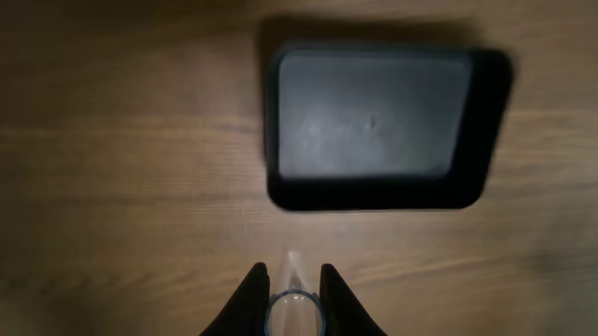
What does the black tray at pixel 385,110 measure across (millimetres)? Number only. 187
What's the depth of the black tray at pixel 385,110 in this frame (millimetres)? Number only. 265
